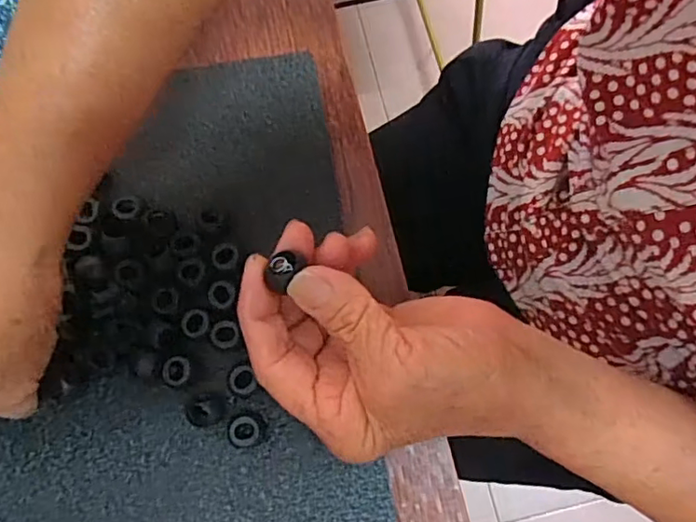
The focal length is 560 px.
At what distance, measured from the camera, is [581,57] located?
28.0cm

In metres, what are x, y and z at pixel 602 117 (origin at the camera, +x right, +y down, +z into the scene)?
(0.124, -0.070, 0.274)

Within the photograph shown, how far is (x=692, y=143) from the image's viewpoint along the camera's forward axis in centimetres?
24.9

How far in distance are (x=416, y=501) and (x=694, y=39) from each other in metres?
0.241

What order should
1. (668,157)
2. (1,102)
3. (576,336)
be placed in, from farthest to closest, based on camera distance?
(576,336) → (668,157) → (1,102)

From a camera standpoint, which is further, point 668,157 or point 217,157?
point 217,157

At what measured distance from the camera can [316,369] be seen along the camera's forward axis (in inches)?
8.84

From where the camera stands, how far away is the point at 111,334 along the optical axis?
0.273m

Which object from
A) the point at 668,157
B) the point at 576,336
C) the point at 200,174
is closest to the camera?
the point at 668,157

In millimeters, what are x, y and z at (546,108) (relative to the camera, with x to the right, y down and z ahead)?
(123, -94, 347)

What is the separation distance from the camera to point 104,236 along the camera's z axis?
10.98 inches

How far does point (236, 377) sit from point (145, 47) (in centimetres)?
14.9

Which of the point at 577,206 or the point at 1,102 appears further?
the point at 577,206

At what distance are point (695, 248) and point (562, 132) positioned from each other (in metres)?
0.107

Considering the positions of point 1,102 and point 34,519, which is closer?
point 1,102

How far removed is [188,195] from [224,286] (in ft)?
0.181

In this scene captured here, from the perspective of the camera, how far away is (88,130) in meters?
0.194

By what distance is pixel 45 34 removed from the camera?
0.605ft

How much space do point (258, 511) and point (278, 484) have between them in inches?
0.59

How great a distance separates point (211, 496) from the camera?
0.876ft

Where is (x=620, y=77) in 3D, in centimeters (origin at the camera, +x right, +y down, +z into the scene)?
(13.1, -8.8, 26.9)

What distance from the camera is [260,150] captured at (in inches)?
12.19
